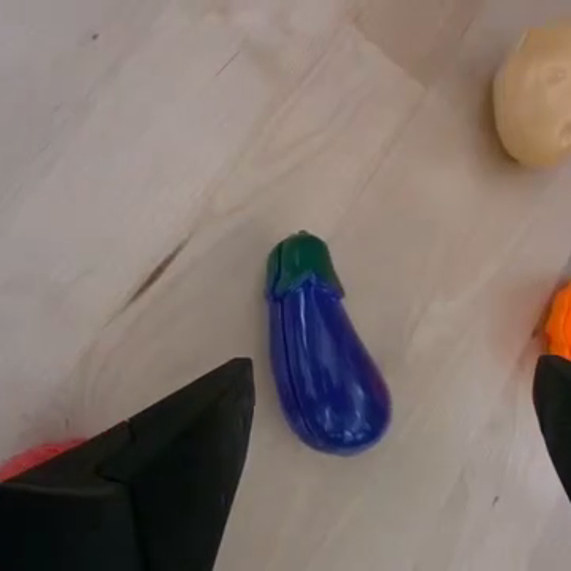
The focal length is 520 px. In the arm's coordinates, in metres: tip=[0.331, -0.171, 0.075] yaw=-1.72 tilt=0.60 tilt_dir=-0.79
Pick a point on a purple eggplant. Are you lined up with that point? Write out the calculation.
Purple eggplant: pixel (322, 357)
Where the gripper would land if lowered vertically: (315, 373)
Offset right in the image ≈ 0.003 m
Offset up in the image ≈ 0.005 m
Image right, in the arm's axes = (cos(yaw), sin(yaw)) = (cos(-1.72), sin(-1.72)) = (-0.149, -0.989)
Image up, in the arm's axes = (-sin(yaw), cos(yaw)) = (0.989, -0.149)
Move = offset right × image right + offset up × image up = 0.003 × (-0.149, -0.989) + 0.005 × (0.989, -0.149) = (0.004, -0.004) m
Target = tip + move = (0.331, -0.171) + (0.004, -0.004) = (0.335, -0.175) m
Distance to move = √(0.004² + (-0.004)²) = 0.006 m
Lined up (within 0.02 m)? 0.006 < 0.02, so yes
